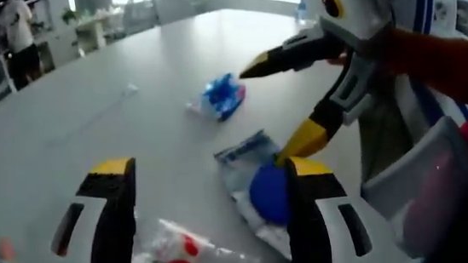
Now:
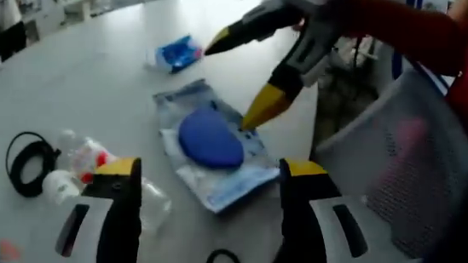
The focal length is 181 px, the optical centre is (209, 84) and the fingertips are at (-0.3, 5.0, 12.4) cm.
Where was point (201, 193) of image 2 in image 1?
[283, 249]
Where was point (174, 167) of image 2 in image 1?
[253, 230]
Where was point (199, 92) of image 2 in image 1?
[261, 146]
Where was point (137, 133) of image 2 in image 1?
[202, 198]
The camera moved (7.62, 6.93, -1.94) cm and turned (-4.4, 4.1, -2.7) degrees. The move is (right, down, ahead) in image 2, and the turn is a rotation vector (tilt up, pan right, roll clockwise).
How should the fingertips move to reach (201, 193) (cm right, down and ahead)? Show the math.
In image 1: (283, 249)
Lens distortion: too large to triangulate
Depth ≈ 16.7 cm
Right of the camera ≈ -0.8 cm
Down from the camera ≈ 11.6 cm
From the fingertips = (right, down, depth) - fingertips = (-0.8, 11.6, 16.7) - (-0.3, 5.0, 12.4) = (-0.5, 6.6, 4.3) cm
Is that point where the fingertips would close? no
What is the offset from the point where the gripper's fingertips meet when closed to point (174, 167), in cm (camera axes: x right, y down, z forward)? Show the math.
In image 1: (253, 230)
Lens distortion: too large to triangulate
Depth ≈ 19.5 cm
Right of the camera ≈ -4.2 cm
Down from the camera ≈ 9.8 cm
From the fingertips = (right, down, depth) - fingertips = (-4.2, 9.8, 19.5) - (-0.3, 5.0, 12.4) = (-3.9, 4.8, 7.1) cm
Is that point where the fingertips would close? no
